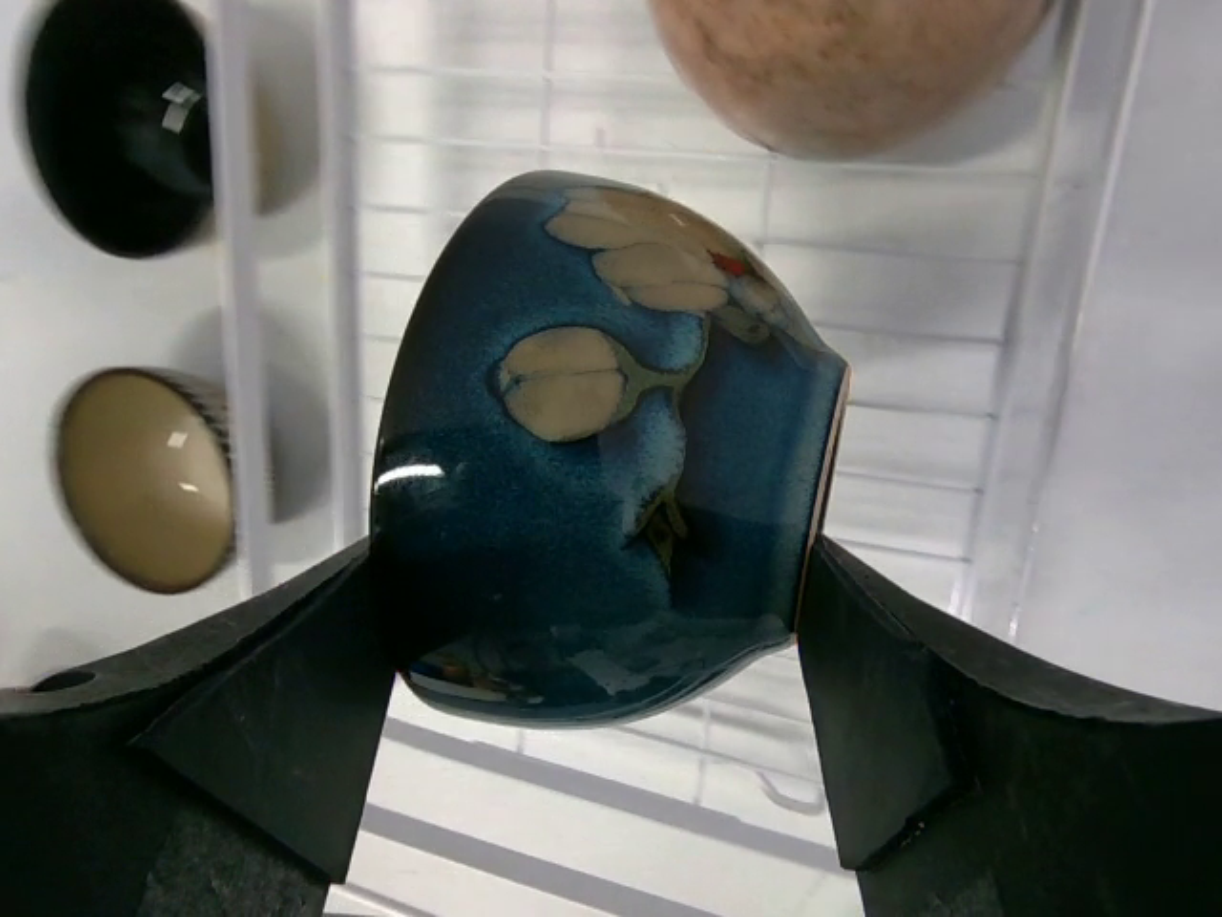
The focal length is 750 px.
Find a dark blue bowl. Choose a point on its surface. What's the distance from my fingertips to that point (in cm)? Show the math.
Where the fingertips would meet: at (598, 548), depth ≈ 14.9 cm
Dark blue bowl: at (608, 434), depth ≈ 11.6 cm
Forward = object depth - fingertip depth = 11.6 - 14.9 = -3.3 cm
Right of the fingertips ≈ 0.3 cm
Down from the fingertips ≈ -2.2 cm
Total distance = sqrt(forward^2 + right^2 + down^2) = sqrt((-3.3)^2 + 0.3^2 + (-2.2)^2) = 4.0 cm
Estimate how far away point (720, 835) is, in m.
0.337
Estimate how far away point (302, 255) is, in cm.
37.0
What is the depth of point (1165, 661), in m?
0.295
